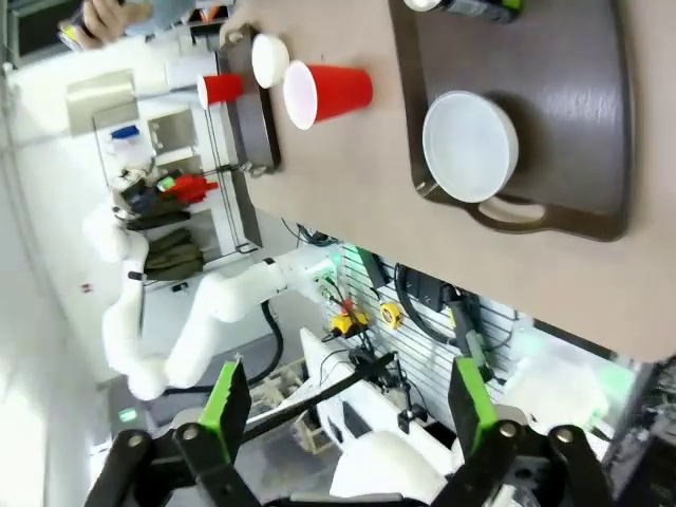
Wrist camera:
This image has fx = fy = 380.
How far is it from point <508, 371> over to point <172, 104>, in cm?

about 370.1 cm

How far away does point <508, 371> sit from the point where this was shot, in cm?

about 67.1 cm

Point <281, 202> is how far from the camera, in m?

about 0.968 m

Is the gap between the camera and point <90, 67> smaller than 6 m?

yep

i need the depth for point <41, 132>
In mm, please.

about 2600 mm

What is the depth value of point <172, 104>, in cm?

about 326.4 cm

